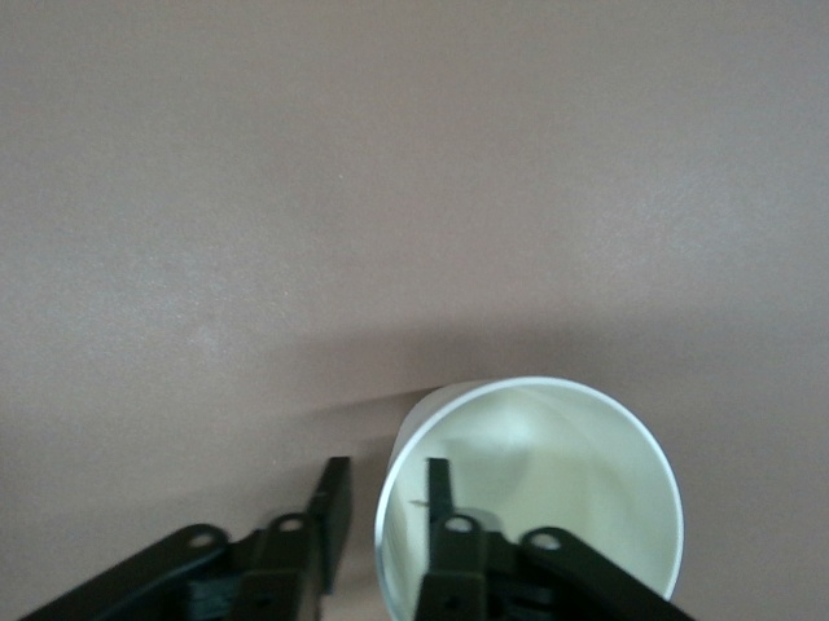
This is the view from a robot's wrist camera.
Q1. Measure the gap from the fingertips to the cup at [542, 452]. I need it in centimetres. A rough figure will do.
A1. ~7 cm

